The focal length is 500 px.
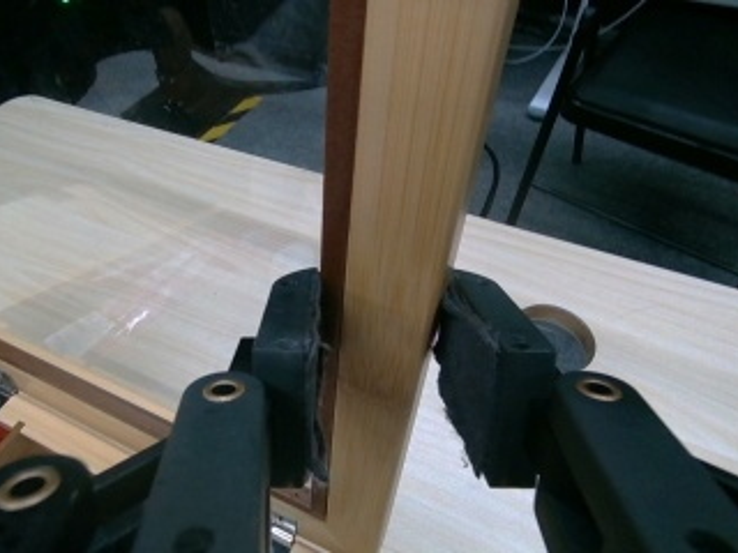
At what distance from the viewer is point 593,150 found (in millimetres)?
1414

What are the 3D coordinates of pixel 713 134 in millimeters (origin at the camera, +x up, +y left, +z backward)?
(216, -523, -795)

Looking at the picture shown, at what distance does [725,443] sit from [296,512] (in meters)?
0.235

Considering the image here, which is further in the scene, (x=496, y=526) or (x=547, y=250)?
(x=547, y=250)

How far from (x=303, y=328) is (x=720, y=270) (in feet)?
4.372

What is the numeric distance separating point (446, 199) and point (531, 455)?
0.041 meters

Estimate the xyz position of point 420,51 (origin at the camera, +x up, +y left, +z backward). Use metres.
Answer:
(0.029, -0.006, -0.064)

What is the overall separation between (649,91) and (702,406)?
0.746 m

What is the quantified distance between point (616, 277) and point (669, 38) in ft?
2.868

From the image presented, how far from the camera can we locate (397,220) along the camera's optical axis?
8.0cm

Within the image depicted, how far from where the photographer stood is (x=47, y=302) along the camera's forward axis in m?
0.186

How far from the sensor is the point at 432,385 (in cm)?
28.9

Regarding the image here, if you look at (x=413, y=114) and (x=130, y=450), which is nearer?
(x=413, y=114)

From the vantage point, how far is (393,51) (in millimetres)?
65

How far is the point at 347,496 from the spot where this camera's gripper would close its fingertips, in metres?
0.064

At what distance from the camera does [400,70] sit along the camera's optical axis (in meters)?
0.066

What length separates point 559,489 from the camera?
0.226ft

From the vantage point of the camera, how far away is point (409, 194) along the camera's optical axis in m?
0.076

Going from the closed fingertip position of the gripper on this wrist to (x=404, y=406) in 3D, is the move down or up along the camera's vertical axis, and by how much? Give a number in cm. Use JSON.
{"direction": "down", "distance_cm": 2.0}

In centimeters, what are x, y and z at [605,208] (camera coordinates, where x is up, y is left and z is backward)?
(16.9, -58.2, -127.6)

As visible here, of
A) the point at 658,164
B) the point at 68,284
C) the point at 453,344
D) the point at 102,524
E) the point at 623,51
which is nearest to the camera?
the point at 102,524

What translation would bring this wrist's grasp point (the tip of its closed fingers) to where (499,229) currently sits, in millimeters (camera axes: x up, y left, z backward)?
(41, -92, -257)

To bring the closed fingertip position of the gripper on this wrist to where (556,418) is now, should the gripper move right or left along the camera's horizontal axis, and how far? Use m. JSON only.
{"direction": "right", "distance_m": 0.024}

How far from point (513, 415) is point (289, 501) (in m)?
0.114

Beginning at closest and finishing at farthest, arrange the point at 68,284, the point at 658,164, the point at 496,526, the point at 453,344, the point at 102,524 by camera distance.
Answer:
the point at 102,524
the point at 453,344
the point at 68,284
the point at 496,526
the point at 658,164

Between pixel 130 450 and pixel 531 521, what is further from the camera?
pixel 531 521

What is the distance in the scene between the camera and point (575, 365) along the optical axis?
30.3 cm
